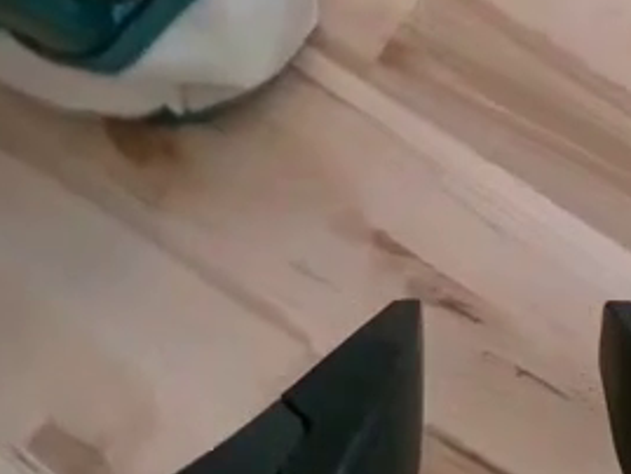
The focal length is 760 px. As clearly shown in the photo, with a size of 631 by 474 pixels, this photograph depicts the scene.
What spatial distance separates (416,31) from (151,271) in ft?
0.44

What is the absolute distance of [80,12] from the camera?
186 mm

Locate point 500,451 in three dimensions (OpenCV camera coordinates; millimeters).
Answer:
(65, 75, 260)

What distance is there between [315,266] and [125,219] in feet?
0.24

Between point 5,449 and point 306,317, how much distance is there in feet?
0.38

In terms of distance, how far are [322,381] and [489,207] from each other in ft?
0.68

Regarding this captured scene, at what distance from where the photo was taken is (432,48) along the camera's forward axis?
0.953 ft

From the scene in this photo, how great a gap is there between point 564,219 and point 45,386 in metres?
0.20

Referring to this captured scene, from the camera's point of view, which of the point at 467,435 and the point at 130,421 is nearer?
the point at 467,435

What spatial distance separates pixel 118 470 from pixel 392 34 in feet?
0.62

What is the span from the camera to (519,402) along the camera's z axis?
10.30 inches

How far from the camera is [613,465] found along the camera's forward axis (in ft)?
0.83

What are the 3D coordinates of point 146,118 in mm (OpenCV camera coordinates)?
(-63, -46, 308)

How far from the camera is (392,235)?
0.28 meters

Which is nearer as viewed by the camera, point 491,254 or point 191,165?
point 491,254

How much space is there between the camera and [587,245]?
0.873 ft

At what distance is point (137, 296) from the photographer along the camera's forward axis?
29.6 cm

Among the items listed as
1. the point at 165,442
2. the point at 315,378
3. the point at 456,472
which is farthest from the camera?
the point at 165,442

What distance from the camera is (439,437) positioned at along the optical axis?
0.27 meters

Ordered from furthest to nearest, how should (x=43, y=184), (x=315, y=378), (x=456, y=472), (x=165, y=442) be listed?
(x=43, y=184) > (x=165, y=442) > (x=456, y=472) > (x=315, y=378)

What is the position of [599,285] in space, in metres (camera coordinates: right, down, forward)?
(0.103, 0.018, 0.263)

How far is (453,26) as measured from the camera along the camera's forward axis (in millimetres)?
290
